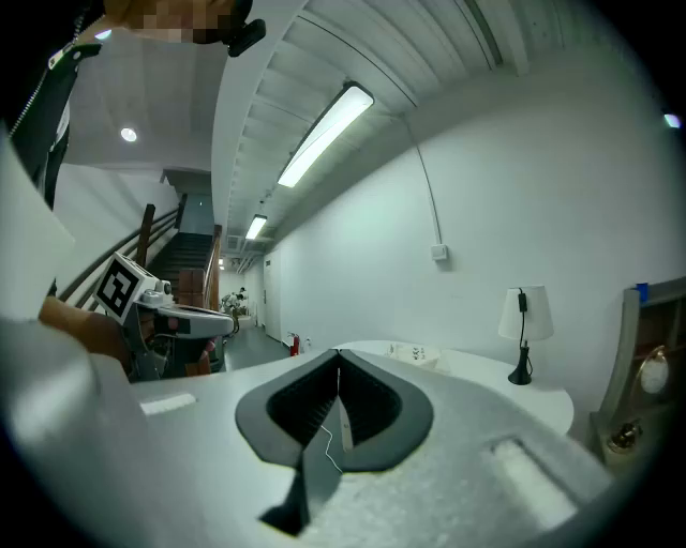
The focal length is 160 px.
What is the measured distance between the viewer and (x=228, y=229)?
3.25m

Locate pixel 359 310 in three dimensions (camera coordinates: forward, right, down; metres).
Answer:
(1.428, 0.147, 0.345)

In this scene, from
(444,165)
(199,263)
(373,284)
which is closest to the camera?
(444,165)

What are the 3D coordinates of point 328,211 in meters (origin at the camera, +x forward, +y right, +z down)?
(1.862, -0.176, -0.734)

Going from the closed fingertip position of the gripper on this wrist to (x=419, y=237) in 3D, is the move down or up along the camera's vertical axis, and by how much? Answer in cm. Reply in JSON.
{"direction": "up", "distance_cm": 28.9}

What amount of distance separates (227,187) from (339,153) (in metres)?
1.38

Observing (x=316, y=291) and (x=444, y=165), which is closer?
(x=444, y=165)

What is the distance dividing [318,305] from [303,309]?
447 mm

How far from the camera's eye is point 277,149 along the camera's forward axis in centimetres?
139.3

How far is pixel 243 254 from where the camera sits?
4.24 meters

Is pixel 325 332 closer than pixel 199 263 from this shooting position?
Yes

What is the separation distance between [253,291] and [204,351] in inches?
211.60

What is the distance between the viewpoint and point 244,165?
151.8cm

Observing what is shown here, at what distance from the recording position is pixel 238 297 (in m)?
4.55

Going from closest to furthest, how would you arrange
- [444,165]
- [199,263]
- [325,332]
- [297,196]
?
1. [444,165]
2. [325,332]
3. [297,196]
4. [199,263]

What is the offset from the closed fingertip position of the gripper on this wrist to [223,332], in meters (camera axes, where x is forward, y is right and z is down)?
(0.073, -0.152, 0.026)

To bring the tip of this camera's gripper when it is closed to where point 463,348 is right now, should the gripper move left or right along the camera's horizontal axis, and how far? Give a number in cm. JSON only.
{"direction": "right", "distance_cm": 69.3}

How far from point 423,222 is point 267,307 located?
152.92 inches

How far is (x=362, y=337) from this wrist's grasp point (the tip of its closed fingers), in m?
1.40

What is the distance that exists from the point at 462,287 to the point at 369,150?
1.44 meters

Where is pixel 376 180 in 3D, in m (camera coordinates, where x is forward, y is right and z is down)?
(1.281, 0.290, -0.803)

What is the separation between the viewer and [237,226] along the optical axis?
3.15 metres

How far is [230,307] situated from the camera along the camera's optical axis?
445.5 cm

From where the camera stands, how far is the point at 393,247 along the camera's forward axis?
1163mm

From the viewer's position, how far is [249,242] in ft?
12.79

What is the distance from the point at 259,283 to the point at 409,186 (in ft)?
15.36

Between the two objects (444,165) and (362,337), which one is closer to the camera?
(444,165)
